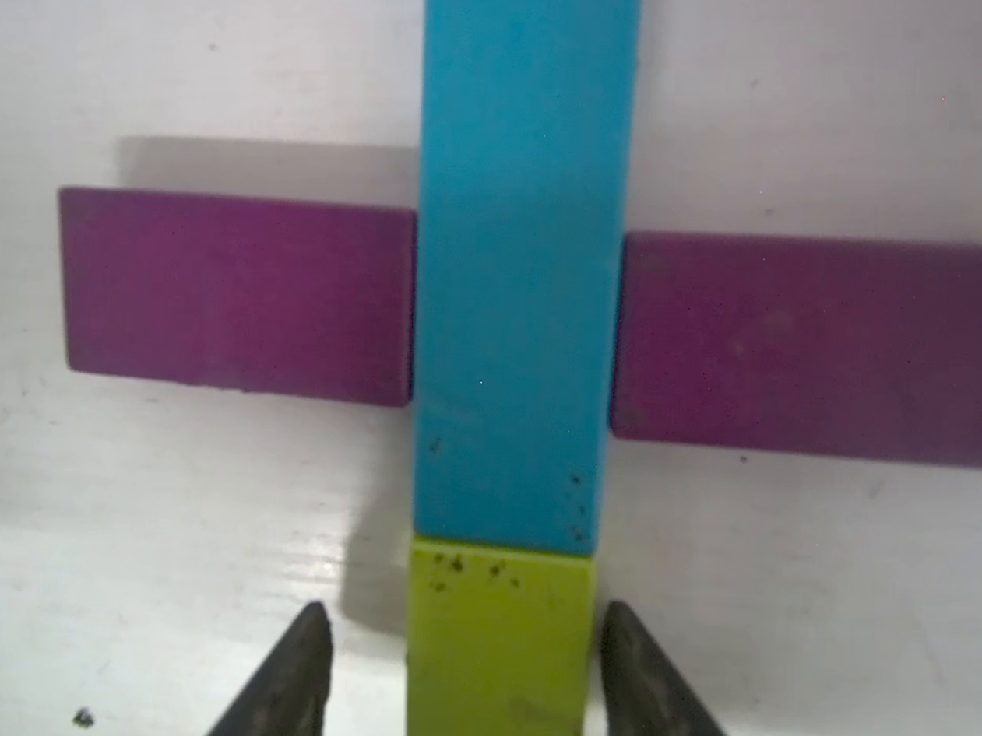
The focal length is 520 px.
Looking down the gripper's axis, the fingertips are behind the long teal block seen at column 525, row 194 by 6 mm.
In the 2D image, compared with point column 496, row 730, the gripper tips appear higher.
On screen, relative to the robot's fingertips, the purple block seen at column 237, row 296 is higher.
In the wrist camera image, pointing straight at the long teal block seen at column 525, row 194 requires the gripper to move up.
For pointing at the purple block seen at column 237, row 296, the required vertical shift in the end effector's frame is up.
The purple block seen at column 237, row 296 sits 67 mm from the gripper's fingertips.
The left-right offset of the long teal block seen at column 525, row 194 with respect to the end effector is 9 mm to the right.
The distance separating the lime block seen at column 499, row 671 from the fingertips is 18 mm.
